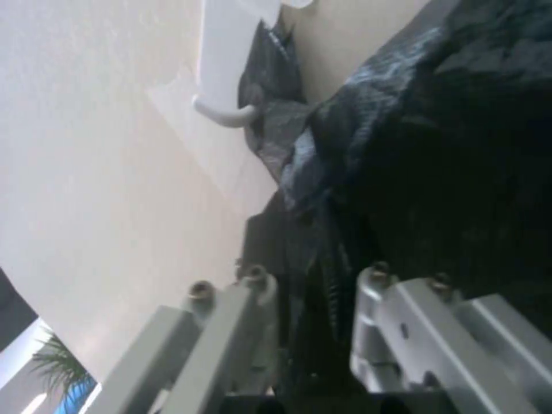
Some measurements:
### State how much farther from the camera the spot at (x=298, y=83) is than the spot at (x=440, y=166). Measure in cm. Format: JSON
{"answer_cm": 2.5}

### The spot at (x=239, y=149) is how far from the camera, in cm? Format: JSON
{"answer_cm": 19.0}

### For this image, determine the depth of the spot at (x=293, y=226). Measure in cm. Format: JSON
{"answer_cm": 11.5}

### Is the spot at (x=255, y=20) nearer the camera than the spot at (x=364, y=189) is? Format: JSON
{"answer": false}

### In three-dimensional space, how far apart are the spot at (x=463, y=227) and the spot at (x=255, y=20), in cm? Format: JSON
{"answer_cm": 11.5}

